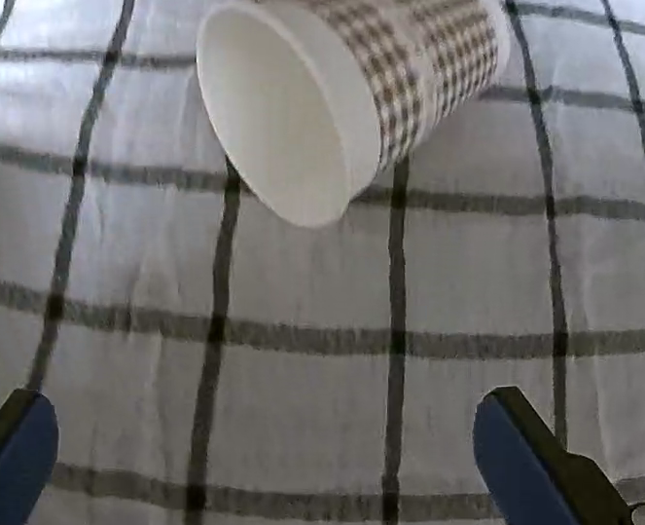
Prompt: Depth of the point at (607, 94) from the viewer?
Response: Its depth is about 24 cm.

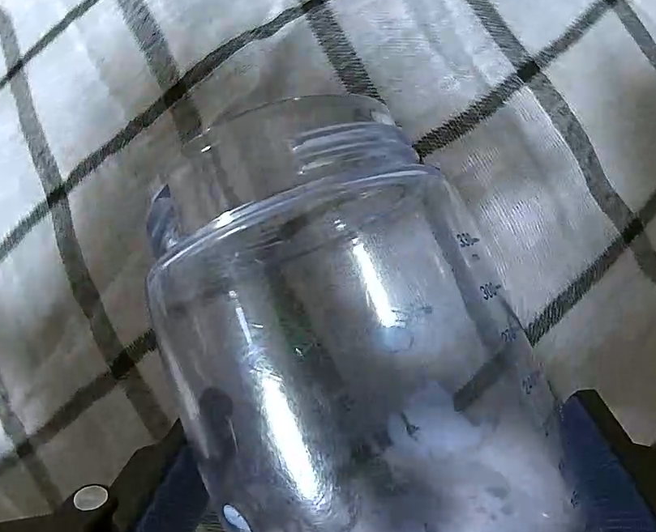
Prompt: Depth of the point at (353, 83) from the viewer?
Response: Its depth is about 14 cm.

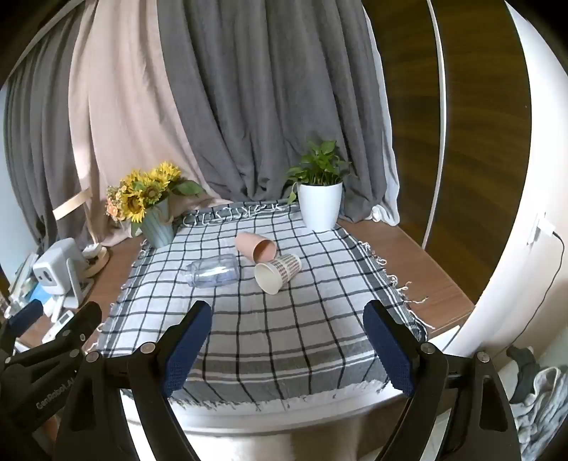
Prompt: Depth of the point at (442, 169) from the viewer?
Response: Its depth is about 43 cm.

